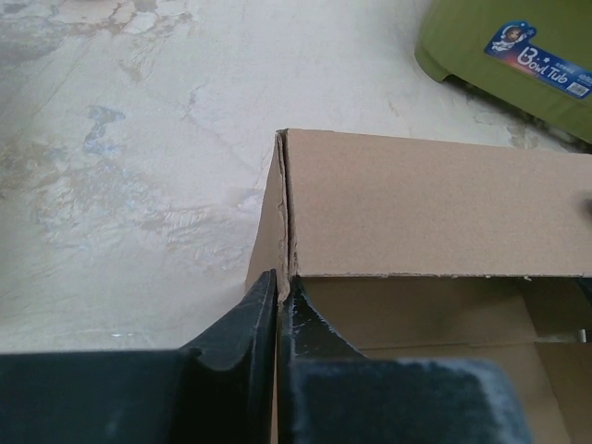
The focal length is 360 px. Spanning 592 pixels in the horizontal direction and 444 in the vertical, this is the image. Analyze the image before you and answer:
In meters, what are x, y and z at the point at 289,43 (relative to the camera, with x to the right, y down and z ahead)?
(-0.015, -0.216, 0.428)

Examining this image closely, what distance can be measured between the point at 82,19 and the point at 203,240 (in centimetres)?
28.6

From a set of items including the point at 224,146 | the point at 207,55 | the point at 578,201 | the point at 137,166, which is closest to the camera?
the point at 578,201

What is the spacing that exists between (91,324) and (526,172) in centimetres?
28.0

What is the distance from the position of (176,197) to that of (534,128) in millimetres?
438

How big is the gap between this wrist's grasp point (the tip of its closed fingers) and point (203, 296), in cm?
14.9

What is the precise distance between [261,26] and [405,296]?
0.36 m

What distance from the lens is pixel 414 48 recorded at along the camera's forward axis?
0.47 meters

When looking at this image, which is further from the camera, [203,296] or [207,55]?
[207,55]

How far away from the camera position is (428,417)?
0.100 feet

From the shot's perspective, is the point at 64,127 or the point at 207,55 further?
the point at 207,55

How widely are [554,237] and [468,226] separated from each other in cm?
3.5

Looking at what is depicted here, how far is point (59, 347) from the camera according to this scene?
0.796ft

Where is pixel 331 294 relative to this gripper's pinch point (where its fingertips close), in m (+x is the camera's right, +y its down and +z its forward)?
(0.028, 0.022, 0.095)

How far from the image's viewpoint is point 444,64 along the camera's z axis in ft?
1.40

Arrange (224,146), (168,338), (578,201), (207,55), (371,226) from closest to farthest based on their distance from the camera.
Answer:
(371,226)
(578,201)
(168,338)
(224,146)
(207,55)

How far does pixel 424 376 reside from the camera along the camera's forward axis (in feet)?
0.11

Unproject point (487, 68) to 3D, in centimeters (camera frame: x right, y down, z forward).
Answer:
(21.0, -17.7, 40.4)

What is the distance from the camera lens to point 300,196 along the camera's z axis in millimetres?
123

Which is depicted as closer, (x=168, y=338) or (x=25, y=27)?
(x=168, y=338)

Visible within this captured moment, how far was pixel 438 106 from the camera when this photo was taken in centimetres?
43.3

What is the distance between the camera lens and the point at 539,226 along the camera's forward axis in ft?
0.44

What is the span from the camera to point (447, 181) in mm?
139

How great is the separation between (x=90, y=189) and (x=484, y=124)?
431 mm

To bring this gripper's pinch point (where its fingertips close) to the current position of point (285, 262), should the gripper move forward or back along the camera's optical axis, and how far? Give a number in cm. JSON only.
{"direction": "back", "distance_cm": 3.2}

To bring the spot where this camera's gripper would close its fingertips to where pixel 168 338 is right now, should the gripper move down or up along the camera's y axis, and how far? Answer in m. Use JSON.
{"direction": "down", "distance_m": 0.057}

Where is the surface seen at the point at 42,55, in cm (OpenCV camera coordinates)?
(-25.2, -16.4, 34.6)
